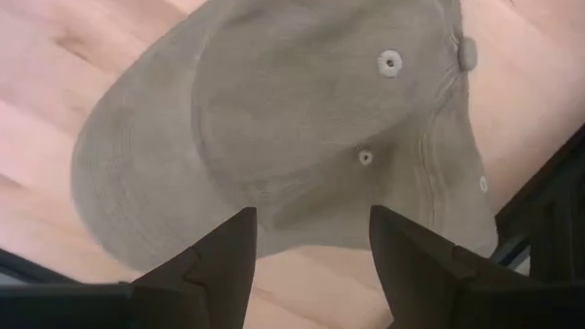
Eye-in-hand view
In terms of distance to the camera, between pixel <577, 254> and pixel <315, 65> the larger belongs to pixel <577, 254>.
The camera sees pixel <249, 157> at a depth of 13.7 cm.
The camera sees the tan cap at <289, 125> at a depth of 13.3 cm.
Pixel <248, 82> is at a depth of 13.0 cm.
